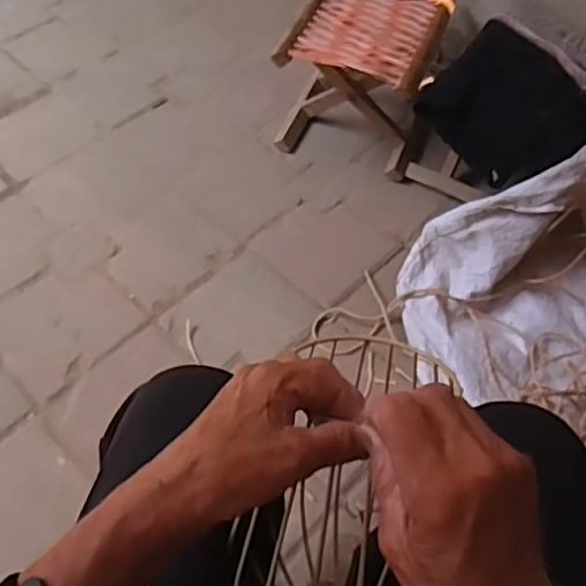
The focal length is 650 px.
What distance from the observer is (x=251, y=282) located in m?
1.12

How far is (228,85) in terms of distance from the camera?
1425mm

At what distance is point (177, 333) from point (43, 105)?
2.230 feet

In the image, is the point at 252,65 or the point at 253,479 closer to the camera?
the point at 253,479

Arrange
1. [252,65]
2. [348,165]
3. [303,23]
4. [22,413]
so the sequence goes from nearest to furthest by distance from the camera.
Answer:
[22,413] → [303,23] → [348,165] → [252,65]

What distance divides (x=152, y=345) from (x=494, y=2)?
92.3cm

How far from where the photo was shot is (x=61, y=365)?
1.05m

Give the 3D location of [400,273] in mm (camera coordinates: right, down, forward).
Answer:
(185, -35, 1107)

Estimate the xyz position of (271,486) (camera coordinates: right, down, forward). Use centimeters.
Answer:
(-0.9, 9.0, 32.2)

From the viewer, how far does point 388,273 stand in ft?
3.71

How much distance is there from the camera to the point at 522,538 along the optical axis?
0.30 metres

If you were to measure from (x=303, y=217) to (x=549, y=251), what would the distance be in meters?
0.45

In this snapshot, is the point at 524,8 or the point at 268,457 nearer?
the point at 268,457

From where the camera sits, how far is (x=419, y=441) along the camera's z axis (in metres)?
0.29

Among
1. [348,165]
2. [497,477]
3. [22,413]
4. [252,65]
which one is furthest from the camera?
[252,65]

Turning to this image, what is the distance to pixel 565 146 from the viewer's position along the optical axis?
41.43 inches

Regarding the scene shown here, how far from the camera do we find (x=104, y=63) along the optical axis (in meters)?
1.49

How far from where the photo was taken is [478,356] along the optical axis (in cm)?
100.9

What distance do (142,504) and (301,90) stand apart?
121.3cm

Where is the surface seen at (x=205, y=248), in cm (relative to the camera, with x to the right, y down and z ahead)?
(-15.3, -8.3, 117.0)

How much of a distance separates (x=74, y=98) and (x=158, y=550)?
129.3cm

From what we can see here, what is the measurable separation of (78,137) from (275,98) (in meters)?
0.42
